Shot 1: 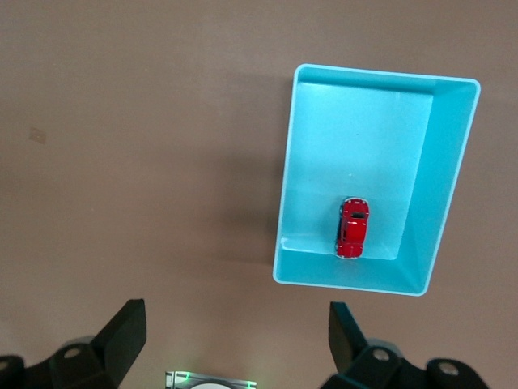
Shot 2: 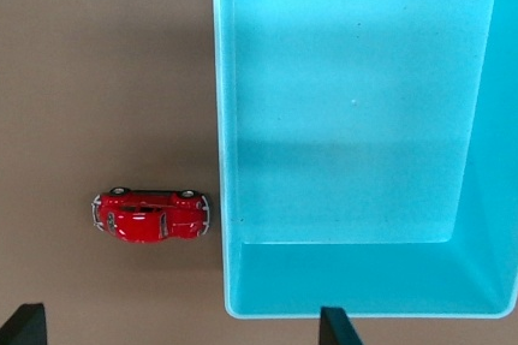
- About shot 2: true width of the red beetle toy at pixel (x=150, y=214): 5.2cm
